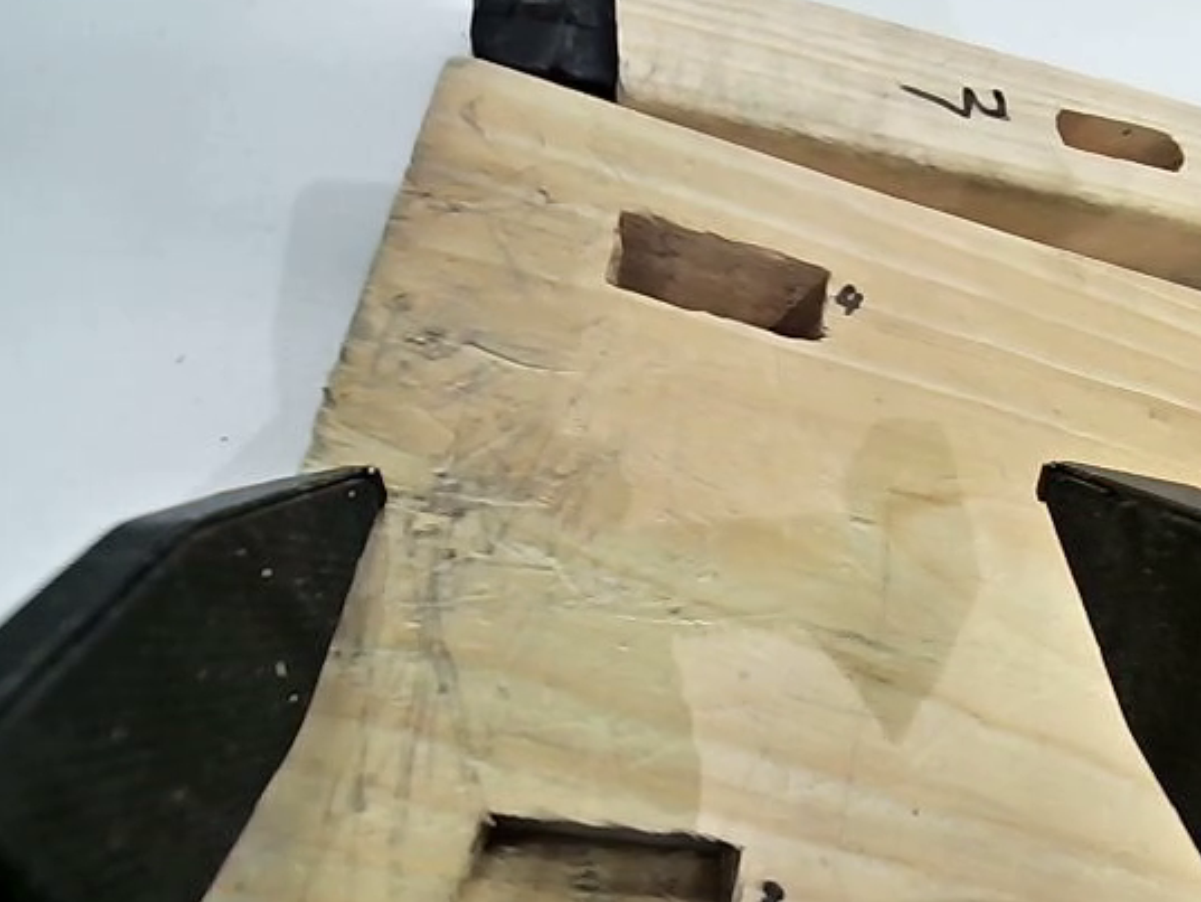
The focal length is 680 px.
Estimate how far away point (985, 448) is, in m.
0.113
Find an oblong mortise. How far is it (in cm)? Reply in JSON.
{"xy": [1114, 139], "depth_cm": 14.9}
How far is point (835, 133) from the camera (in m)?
0.130
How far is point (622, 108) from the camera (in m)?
0.122
